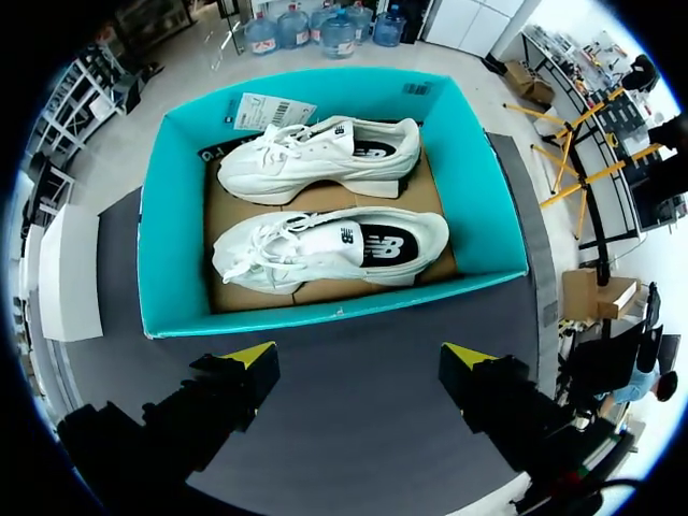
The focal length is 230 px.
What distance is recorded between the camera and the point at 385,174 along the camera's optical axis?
0.277 meters

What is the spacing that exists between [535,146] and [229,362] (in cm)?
235.3

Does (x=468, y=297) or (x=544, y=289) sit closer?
(x=468, y=297)

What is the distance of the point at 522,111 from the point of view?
52.78 inches

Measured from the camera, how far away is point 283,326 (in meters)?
0.158

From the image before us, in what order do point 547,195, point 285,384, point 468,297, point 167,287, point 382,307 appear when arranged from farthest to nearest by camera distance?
point 547,195, point 468,297, point 285,384, point 167,287, point 382,307

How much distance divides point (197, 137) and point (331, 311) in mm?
330

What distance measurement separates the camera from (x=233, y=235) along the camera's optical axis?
25.0cm

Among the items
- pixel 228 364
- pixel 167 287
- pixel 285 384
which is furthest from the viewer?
pixel 285 384

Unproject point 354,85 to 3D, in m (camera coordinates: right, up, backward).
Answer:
(-0.008, 0.238, -0.231)

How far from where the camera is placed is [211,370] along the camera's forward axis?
0.198ft

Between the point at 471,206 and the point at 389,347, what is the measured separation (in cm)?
23.2

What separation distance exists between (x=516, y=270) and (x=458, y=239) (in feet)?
0.413

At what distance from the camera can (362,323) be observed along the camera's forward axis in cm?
32.0

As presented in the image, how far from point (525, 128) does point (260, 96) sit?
7.821 feet

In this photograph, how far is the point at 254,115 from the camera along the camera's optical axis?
243mm

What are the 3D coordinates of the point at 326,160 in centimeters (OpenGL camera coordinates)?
(-3.9, 12.0, -23.9)

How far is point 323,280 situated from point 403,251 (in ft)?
0.382

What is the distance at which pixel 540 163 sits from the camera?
139.8cm

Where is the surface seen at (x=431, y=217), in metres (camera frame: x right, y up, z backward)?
(0.075, 0.049, -0.226)

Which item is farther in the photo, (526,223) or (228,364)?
(526,223)

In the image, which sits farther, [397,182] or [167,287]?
[397,182]

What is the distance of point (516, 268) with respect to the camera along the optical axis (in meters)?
0.205
